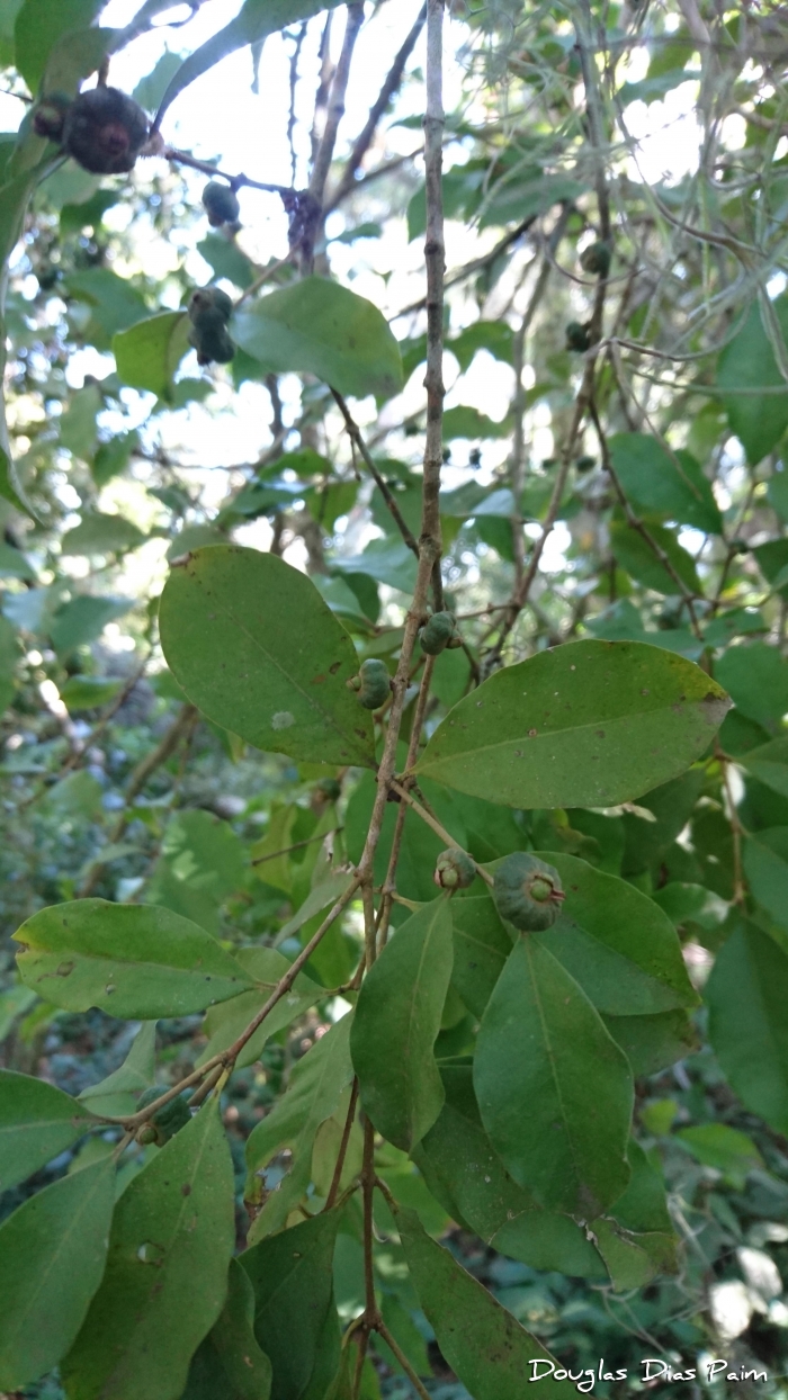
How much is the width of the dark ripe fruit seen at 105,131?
0.017 m.
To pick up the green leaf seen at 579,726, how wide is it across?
0.028 m.
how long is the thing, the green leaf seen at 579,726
0.055 m.
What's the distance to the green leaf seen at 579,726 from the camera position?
0.173 m.
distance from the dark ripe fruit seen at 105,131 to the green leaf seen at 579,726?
0.153 m.
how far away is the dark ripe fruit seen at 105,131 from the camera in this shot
0.198 m.
